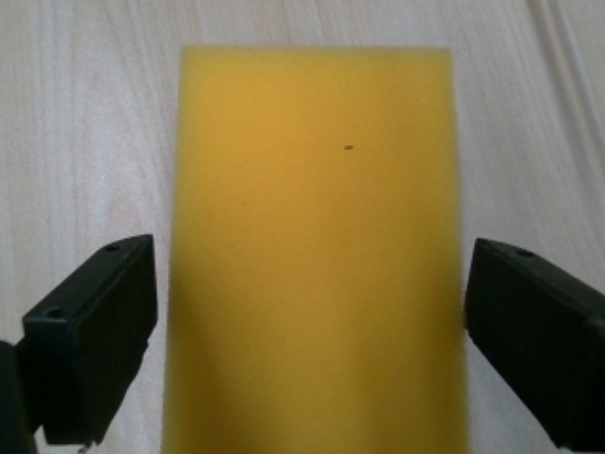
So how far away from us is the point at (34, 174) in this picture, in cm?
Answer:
12.8 centimetres
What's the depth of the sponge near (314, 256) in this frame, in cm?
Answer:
7.7 centimetres
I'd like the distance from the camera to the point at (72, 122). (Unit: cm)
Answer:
13.2 centimetres
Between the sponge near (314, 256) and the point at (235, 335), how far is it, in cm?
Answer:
2.1 centimetres
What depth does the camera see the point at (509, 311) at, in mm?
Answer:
83 millimetres
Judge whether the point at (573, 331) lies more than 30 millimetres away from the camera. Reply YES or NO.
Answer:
YES
